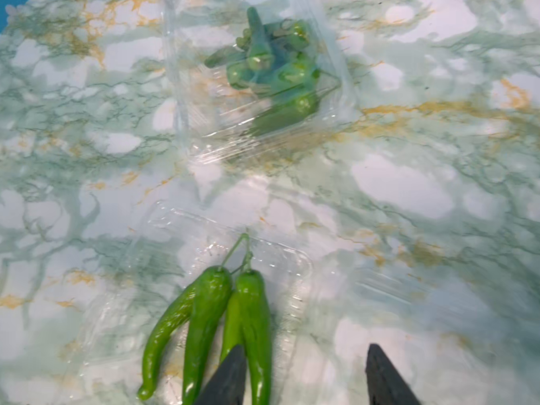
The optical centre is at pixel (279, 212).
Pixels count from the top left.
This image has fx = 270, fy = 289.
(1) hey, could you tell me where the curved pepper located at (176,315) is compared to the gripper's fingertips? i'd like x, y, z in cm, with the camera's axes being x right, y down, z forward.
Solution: (-9.2, 2.4, 10.5)
